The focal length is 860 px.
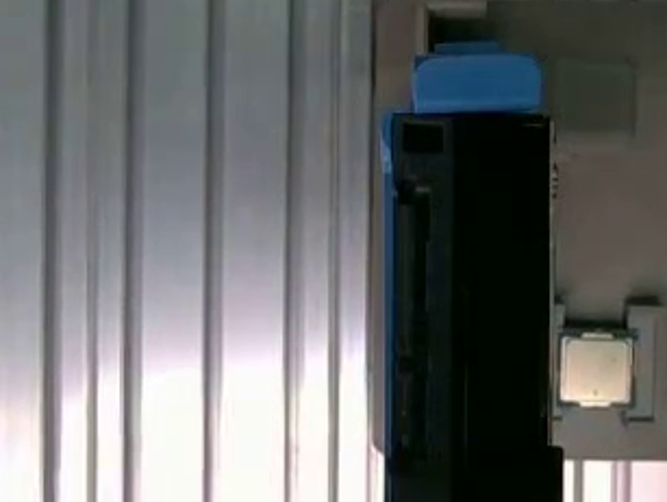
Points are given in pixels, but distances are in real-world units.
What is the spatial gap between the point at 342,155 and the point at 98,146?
119 mm

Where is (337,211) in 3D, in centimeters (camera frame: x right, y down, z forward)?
(0.3, -1.9, 41.8)

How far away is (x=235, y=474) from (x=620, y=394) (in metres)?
0.19

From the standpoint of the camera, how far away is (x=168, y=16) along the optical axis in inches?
16.63

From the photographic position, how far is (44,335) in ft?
1.43

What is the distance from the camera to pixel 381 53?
0.41 meters

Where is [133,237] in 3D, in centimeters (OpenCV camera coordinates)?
(-9.7, -0.7, 42.9)

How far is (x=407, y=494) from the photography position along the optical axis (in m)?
0.12

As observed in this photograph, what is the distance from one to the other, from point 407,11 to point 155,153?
140 mm

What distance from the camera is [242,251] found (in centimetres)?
42.3

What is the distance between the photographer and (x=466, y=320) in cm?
11.7

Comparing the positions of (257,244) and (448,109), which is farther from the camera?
(257,244)

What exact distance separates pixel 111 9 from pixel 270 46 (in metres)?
0.08

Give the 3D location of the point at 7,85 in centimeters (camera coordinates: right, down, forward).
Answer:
(-15.8, -8.1, 43.2)

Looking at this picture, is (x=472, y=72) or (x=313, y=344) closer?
(x=472, y=72)

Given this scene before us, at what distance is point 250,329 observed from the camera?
1.393 feet

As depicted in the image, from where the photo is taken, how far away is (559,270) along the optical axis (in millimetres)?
399

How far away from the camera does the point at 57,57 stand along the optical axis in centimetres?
42.9

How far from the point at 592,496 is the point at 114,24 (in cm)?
32.6

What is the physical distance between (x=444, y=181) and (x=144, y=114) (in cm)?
33.0
